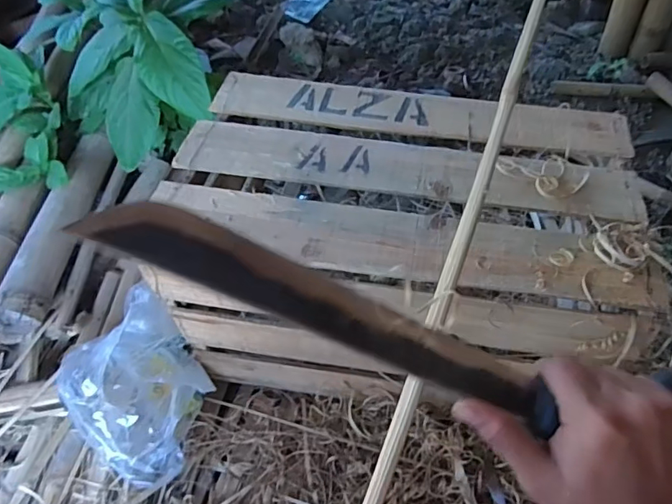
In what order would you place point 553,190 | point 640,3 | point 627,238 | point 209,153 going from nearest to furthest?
1. point 627,238
2. point 553,190
3. point 209,153
4. point 640,3

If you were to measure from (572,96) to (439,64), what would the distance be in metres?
0.386

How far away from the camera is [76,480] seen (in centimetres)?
75.1

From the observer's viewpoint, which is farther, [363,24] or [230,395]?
[363,24]

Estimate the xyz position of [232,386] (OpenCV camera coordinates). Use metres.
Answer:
(-0.173, 0.227, 0.843)

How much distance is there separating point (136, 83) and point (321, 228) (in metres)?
0.605

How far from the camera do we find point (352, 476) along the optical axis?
27.25 inches

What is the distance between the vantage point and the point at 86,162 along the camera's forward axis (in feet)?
3.447

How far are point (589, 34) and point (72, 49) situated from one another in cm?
142.2

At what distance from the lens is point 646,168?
115.4 cm

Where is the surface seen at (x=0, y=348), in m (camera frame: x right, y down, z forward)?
(-0.573, 0.167, 0.890)

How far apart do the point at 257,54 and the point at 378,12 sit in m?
0.459

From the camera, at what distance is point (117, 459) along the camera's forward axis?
71.3cm

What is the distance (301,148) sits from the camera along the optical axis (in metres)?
0.656

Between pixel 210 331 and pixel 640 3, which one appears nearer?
pixel 210 331

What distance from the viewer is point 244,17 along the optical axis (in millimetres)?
1612

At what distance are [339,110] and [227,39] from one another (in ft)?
3.372

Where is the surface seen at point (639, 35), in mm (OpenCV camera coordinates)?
(849, -606, 1318)

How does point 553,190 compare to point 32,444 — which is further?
point 32,444

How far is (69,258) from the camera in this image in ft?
3.065

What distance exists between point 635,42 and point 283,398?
1.353m

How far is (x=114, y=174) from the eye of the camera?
1.095 m

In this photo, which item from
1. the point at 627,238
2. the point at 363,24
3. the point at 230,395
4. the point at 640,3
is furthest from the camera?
the point at 363,24
